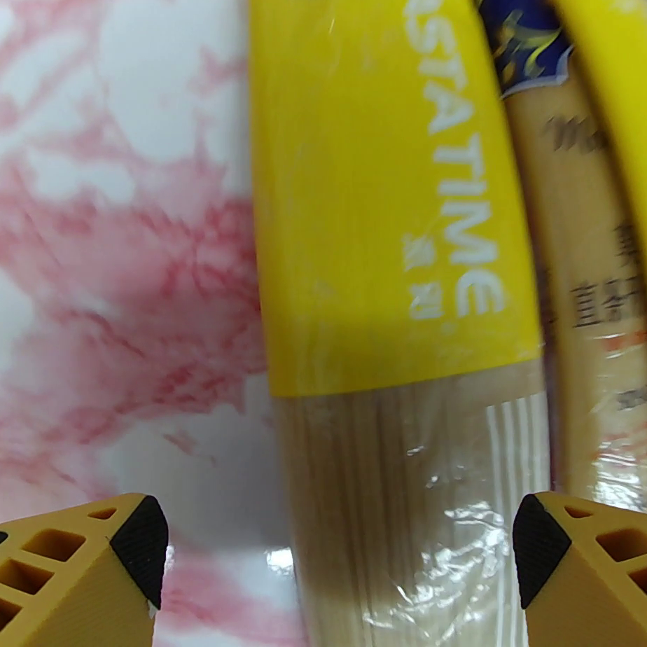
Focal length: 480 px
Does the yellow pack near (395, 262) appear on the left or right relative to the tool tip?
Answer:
right
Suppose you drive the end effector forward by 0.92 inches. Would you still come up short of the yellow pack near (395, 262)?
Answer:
yep
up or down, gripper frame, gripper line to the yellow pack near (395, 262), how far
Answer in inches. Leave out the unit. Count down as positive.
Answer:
-1.3
